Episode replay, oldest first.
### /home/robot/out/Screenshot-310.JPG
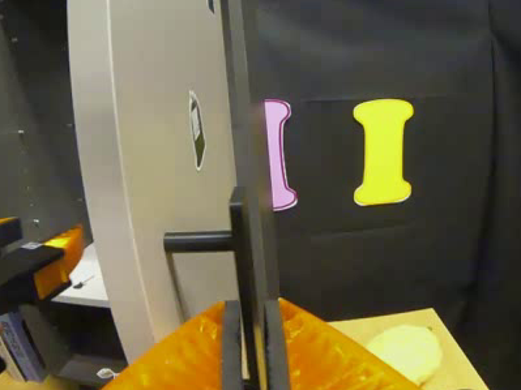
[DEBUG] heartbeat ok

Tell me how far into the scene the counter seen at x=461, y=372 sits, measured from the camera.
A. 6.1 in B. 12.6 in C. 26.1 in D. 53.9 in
C
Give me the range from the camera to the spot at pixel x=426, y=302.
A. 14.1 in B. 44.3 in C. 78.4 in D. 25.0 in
B
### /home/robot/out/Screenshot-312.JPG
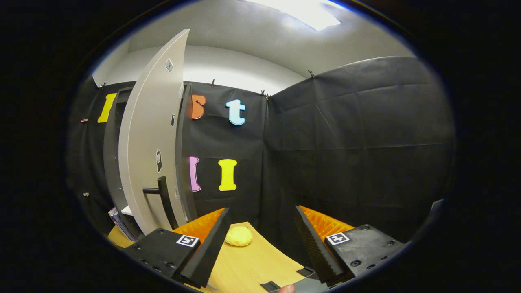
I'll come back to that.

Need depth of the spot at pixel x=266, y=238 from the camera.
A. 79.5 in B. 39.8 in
B
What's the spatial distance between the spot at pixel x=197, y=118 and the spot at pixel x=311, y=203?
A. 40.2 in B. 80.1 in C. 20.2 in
A
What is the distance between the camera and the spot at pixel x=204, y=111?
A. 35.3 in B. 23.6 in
A
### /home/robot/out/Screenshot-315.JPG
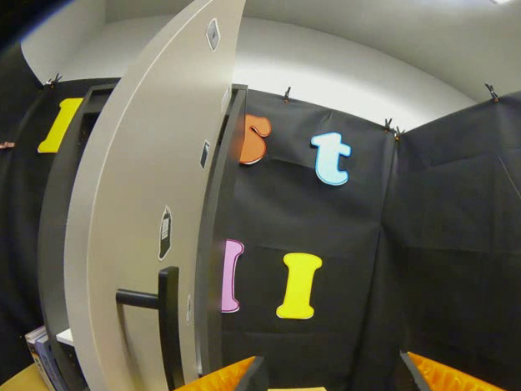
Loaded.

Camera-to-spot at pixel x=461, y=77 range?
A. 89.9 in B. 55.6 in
B
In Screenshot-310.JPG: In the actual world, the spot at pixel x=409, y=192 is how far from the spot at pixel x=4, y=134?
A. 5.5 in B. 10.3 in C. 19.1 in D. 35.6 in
D
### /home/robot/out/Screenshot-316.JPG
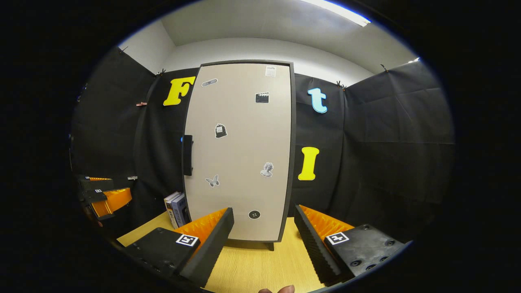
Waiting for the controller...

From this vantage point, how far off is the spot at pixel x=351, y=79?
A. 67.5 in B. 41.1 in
B
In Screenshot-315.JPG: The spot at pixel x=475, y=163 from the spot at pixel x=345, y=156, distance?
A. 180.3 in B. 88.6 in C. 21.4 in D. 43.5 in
C
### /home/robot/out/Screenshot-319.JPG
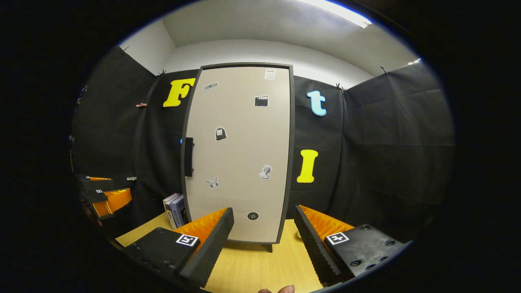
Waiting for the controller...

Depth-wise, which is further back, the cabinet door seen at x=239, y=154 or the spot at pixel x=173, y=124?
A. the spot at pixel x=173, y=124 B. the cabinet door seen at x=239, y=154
A
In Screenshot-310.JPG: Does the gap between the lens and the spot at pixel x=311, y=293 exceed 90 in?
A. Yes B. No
B
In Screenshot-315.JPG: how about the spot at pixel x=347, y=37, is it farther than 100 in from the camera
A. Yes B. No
B
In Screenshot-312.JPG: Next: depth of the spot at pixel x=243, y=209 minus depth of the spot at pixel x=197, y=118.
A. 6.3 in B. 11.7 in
A
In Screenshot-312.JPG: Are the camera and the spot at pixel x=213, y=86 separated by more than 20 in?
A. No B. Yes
B
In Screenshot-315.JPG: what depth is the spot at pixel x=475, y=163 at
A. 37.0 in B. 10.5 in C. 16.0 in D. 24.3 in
D
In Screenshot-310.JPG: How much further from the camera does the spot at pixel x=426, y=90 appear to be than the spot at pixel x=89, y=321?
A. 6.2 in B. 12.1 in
B
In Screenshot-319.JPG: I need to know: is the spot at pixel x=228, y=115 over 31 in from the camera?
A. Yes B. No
B
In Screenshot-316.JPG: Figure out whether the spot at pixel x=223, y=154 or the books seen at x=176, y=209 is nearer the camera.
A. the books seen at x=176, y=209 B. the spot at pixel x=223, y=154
B
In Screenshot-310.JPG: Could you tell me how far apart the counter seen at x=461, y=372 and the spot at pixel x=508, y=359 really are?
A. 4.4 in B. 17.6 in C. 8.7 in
B
